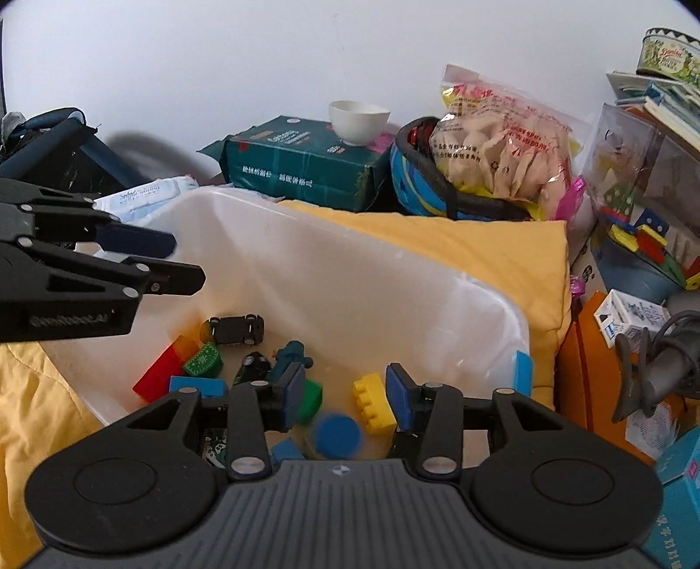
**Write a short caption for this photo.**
A black robot gripper hovers over a white bin of small colourful objects while another black arm reaches in from the left.

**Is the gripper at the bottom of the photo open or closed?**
Open, with its fingertips apart

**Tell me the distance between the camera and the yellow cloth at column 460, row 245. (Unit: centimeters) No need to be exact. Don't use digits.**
thirty-five centimetres

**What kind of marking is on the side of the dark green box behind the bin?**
Lines of printed light-coloured text

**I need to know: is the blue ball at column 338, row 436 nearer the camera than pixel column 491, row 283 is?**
yes

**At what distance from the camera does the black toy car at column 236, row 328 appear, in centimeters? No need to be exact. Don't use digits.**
twenty-eight centimetres

